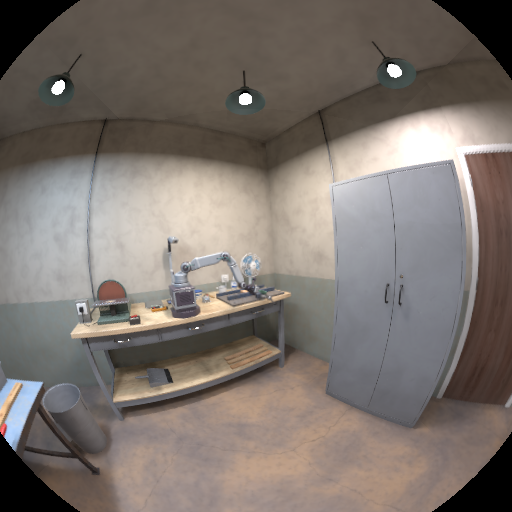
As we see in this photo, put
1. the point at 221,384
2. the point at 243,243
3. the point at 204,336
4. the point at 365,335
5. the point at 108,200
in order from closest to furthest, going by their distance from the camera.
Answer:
the point at 365,335
the point at 108,200
the point at 221,384
the point at 204,336
the point at 243,243

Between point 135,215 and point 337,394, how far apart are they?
8.140 feet

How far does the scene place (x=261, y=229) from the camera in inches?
94.36

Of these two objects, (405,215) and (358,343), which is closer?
(405,215)

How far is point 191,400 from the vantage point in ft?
4.279

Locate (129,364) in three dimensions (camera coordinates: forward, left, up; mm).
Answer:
(1424, 1334, -1145)

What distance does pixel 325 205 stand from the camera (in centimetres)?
177.1

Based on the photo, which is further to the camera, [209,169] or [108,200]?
[209,169]

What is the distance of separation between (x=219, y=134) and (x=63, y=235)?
212.0 cm

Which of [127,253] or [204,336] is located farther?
[204,336]

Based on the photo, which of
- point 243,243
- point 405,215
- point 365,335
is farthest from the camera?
point 243,243

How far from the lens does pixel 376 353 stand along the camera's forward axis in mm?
969

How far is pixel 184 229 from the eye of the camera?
1829mm

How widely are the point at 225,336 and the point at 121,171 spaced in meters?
2.178

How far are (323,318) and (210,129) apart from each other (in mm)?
2623

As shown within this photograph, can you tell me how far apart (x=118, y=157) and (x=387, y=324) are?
2.688 meters

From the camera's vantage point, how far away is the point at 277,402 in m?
1.298

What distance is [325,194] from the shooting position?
175.3 centimetres

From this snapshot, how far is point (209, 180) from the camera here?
1970mm

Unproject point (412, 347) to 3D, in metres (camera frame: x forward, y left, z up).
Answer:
(0.761, -0.956, -0.559)

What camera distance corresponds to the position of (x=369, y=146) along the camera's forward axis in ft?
4.146

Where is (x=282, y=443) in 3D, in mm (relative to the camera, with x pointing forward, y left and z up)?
(836, -187, -1322)

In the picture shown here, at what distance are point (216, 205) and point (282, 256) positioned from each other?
103.0 centimetres
